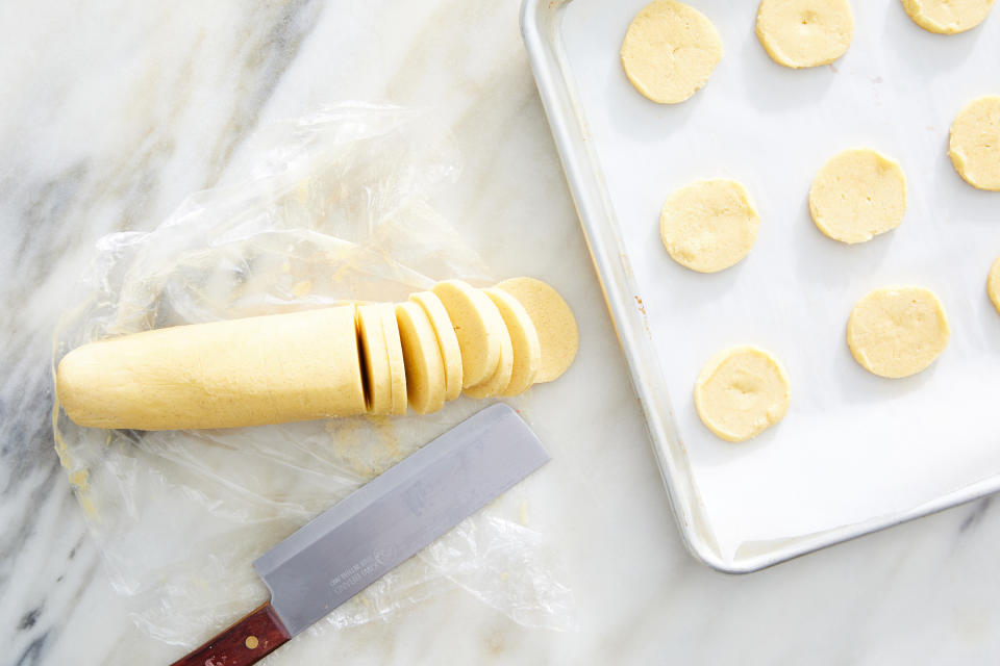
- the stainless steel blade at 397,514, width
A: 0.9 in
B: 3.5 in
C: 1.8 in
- C: 1.8 in
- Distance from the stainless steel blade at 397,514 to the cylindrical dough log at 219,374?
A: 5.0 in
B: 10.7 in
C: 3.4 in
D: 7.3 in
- A: 5.0 in
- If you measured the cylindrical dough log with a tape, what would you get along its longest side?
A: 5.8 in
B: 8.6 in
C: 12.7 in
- A: 5.8 in
